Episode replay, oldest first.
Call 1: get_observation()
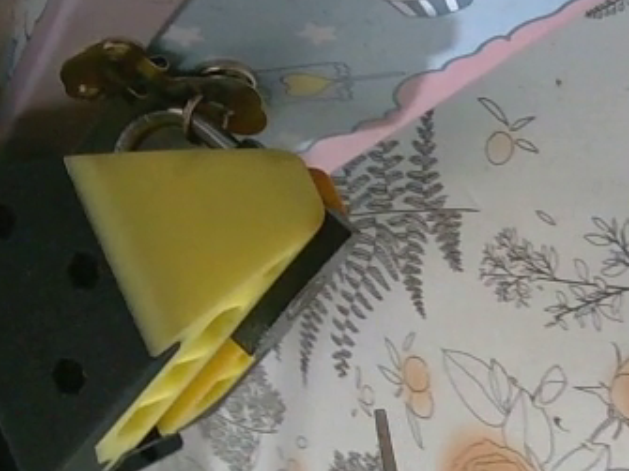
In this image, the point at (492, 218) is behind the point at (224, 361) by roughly 27 mm.
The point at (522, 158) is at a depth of 164 mm.
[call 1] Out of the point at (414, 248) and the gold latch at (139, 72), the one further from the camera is the point at (414, 248).
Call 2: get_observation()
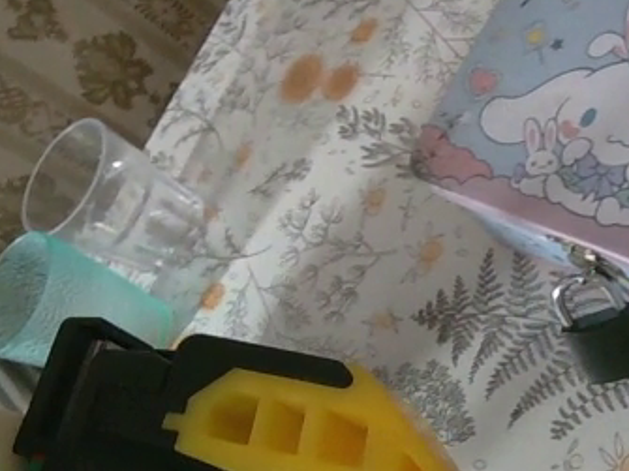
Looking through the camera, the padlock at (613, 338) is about 276 mm away.
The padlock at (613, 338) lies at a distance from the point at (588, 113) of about 88 mm.
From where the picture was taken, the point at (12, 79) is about 638 mm away.
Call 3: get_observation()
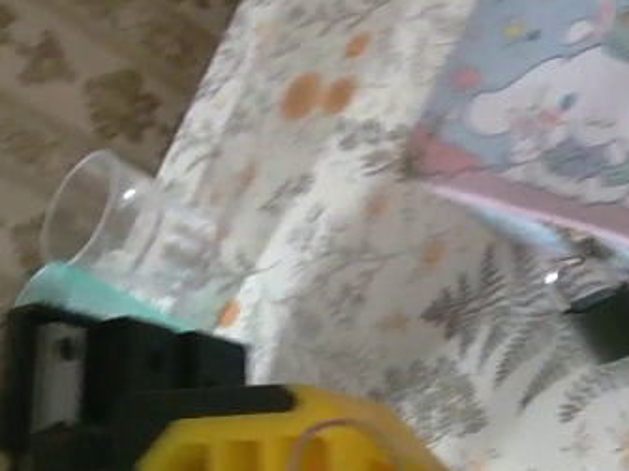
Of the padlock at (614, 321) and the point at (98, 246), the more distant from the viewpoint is the point at (98, 246).
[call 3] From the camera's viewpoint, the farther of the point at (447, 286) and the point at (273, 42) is the point at (273, 42).
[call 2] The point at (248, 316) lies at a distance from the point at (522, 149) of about 232 mm.
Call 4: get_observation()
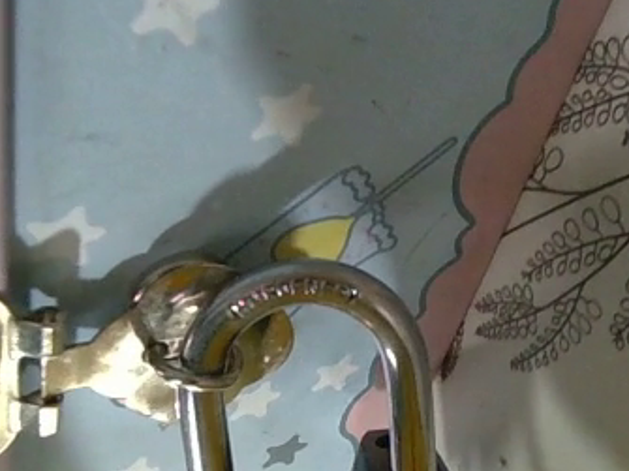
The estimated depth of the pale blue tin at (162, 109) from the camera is 74 mm.
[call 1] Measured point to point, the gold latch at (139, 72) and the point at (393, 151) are 85 mm apart.
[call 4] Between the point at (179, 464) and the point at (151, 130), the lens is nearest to the point at (151, 130).
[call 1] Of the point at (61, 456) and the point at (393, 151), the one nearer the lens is the point at (61, 456).
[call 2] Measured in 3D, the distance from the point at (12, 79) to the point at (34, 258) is 230 mm.
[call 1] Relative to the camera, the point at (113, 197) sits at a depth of 120 mm.
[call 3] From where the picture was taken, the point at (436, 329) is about 371 mm away.
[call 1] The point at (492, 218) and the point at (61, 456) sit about 106 mm from each other.
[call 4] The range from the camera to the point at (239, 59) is 74 mm.
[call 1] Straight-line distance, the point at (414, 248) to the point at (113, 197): 97 mm.
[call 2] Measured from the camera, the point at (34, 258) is 470 mm away.
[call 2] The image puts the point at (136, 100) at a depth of 702 mm.
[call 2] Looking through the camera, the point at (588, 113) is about 267 mm away.
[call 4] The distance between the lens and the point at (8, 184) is 72 mm.
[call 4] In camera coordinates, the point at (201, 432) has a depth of 88 mm.
